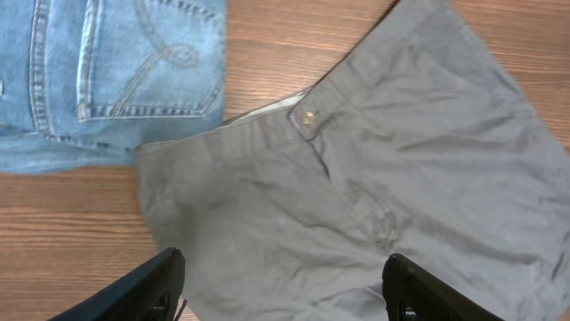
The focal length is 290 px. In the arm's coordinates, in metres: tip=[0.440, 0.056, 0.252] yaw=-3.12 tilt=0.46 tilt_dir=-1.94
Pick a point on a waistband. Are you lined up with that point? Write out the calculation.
Waistband: pixel (262, 130)
Where the gripper would land: (245, 182)
Error right in the image ≈ 0.019 m
Error up in the image ≈ 0.063 m
Image right, in the arm's axes = (cos(yaw), sin(yaw)) = (cos(-3.12), sin(-3.12)) = (-1.000, -0.022)
Image up, in the arm's axes = (-sin(yaw), cos(yaw)) = (0.022, -1.000)
Move = error right * image right + error up * image up = 0.019 * (-1.000, -0.022) + 0.063 * (0.022, -1.000) = (-0.018, -0.063) m
Goal = tip + move = (0.440, 0.056) + (-0.018, -0.063) = (0.422, -0.007) m
Distance to move = sqrt((-0.018)^2 + (-0.063)^2) = 0.066 m
Lined up (within 0.02 m)? 0.066 >= 0.02, so no
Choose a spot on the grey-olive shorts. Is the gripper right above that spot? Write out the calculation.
Grey-olive shorts: pixel (411, 164)
Where the gripper would land: (245, 182)
Error right in the image ≈ 0.220 m
Error up in the image ≈ 0.022 m
Image right, in the arm's axes = (cos(yaw), sin(yaw)) = (cos(-3.12), sin(-3.12)) = (-1.000, -0.022)
Image up, in the arm's axes = (-sin(yaw), cos(yaw)) = (0.022, -1.000)
Move = error right * image right + error up * image up = 0.220 * (-1.000, -0.022) + 0.022 * (0.022, -1.000) = (-0.220, -0.027) m
Goal = tip + move = (0.440, 0.056) + (-0.220, -0.027) = (0.220, 0.029) m
Distance to move = sqrt((-0.220)^2 + (-0.027)^2) = 0.222 m
Lined up (within 0.02 m)? 0.222 >= 0.02, so no
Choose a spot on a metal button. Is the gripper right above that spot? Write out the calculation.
Metal button: pixel (307, 115)
Where the gripper would land: (245, 182)
Error right in the image ≈ 0.076 m
Error up in the image ≈ 0.082 m
Image right, in the arm's axes = (cos(yaw), sin(yaw)) = (cos(-3.12), sin(-3.12)) = (-1.000, -0.022)
Image up, in the arm's axes = (-sin(yaw), cos(yaw)) = (0.022, -1.000)
Move = error right * image right + error up * image up = 0.076 * (-1.000, -0.022) + 0.082 * (0.022, -1.000) = (-0.074, -0.084) m
Goal = tip + move = (0.440, 0.056) + (-0.074, -0.084) = (0.366, -0.028) m
Distance to move = sqrt((-0.074)^2 + (-0.084)^2) = 0.112 m
Lined up (within 0.02 m)? 0.112 >= 0.02, so no
